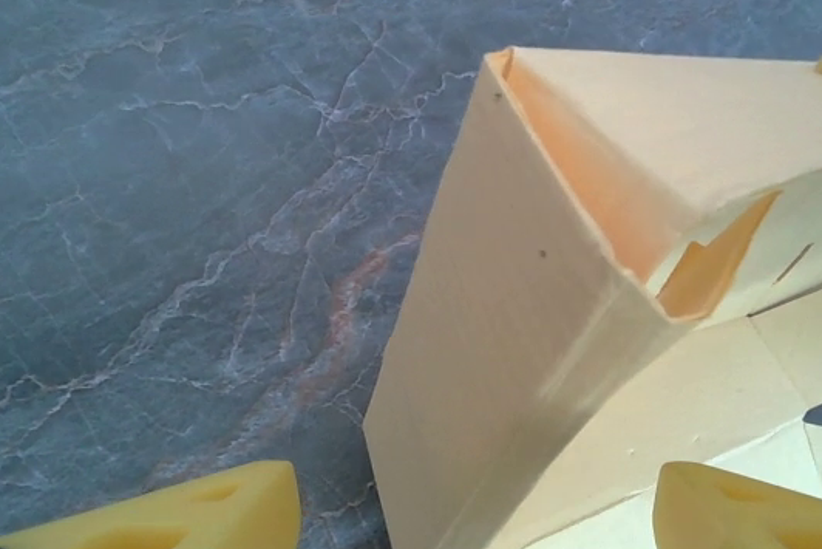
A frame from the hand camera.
Compute the up-down displacement of the paper box at (507, 358) from the gripper's pointing axis in the gripper frame. Use meters.
=> up: 0.025 m
In which direction and by how much should the end effector translate sideways to align with the paper box at (507, 358)? Use meters.
=> right: 0.004 m
